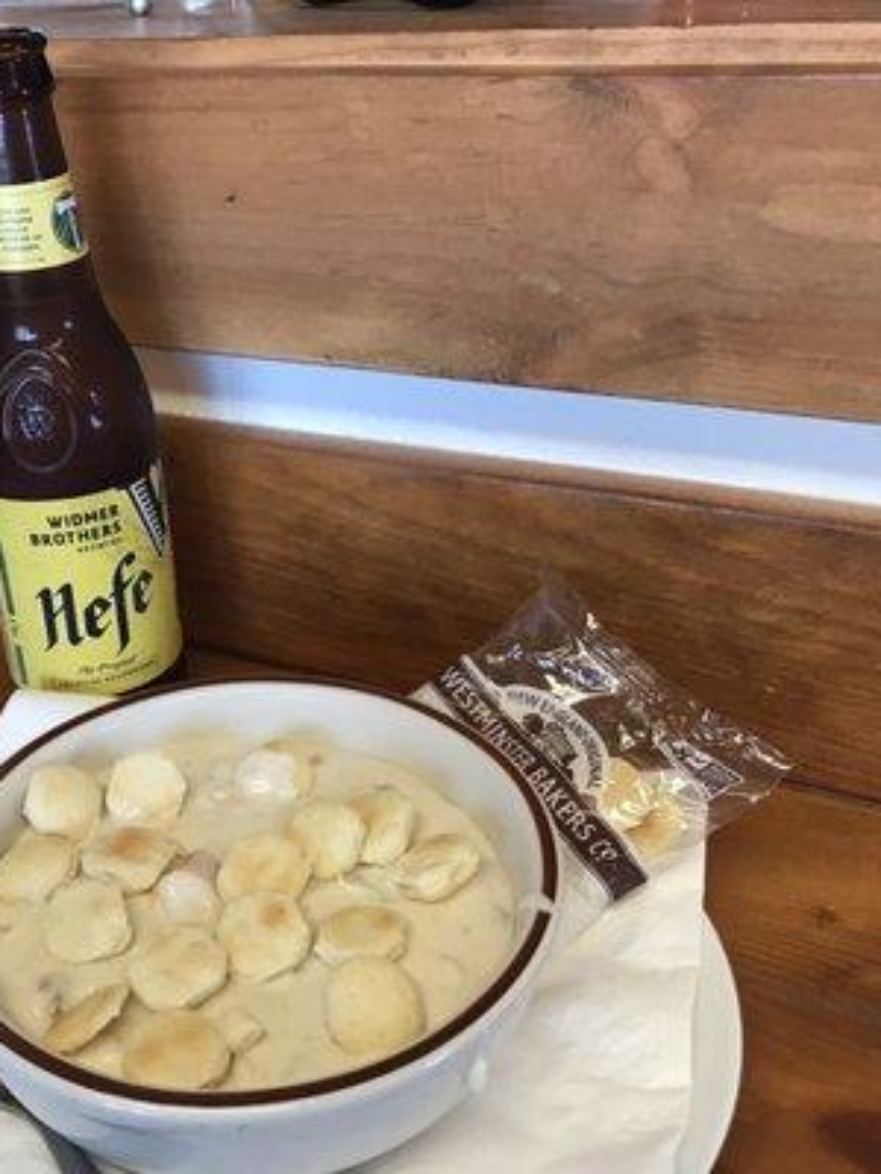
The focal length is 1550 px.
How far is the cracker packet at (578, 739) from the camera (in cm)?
62.5
